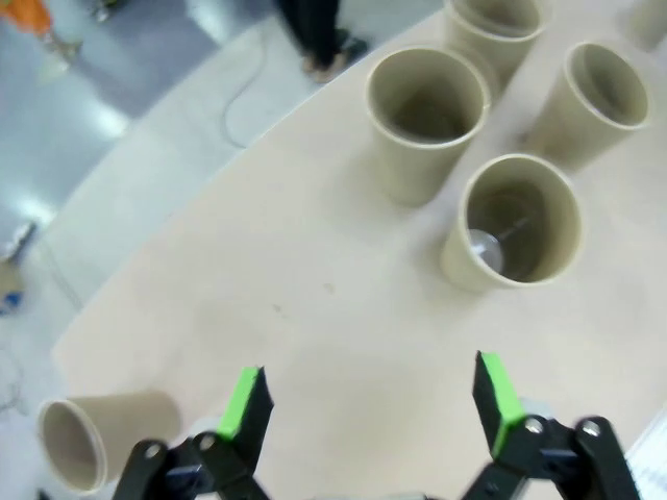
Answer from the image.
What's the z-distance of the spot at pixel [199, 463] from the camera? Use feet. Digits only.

0.3

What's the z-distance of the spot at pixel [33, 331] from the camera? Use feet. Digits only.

4.8

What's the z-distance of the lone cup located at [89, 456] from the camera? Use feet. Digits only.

0.9

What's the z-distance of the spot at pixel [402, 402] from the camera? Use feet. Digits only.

1.2

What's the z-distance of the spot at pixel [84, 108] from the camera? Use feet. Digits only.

5.3

